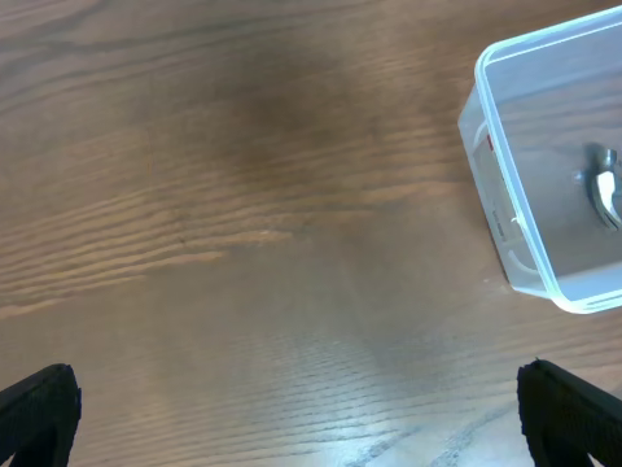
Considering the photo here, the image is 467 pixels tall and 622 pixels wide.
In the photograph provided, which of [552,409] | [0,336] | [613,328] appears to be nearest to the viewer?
[552,409]

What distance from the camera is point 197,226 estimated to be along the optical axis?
38.5 centimetres

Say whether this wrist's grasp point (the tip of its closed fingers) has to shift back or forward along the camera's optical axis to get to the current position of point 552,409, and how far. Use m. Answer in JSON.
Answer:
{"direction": "back", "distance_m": 0.021}

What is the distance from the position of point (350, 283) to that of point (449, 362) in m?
0.10

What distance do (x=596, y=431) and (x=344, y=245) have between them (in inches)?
12.18

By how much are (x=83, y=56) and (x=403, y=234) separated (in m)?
0.36

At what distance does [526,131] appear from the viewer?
14.58 inches

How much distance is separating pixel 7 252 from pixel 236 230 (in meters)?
0.22

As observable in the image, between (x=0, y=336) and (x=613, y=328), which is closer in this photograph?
(x=613, y=328)

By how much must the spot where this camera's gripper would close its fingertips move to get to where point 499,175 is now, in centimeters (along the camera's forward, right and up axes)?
(18.9, 12.8, 7.3)

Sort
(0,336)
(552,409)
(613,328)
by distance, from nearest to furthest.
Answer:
(552,409) < (613,328) < (0,336)

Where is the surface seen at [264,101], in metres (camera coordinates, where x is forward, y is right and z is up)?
(0.394, -0.043, 0.123)

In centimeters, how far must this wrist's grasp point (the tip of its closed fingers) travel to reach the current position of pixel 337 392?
28.1

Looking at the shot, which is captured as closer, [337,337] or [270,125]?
[337,337]

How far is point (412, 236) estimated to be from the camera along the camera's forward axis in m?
0.37

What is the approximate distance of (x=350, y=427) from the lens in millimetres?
352

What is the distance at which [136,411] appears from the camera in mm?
369

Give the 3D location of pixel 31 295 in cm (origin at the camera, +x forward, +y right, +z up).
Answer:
(39.1, -26.1, -5.8)

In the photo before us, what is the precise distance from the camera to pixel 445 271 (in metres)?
0.36

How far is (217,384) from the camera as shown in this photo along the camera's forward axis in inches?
14.42

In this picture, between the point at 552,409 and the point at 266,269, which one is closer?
the point at 552,409

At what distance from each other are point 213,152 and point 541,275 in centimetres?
28.8

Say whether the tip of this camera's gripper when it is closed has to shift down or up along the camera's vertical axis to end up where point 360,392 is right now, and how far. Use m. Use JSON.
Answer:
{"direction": "down", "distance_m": 0.101}

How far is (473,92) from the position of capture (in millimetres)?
312

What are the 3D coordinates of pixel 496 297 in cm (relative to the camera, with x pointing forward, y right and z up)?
(35.5, 15.8, -5.5)

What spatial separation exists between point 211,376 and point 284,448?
0.09 meters

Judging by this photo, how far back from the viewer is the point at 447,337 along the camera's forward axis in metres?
0.35
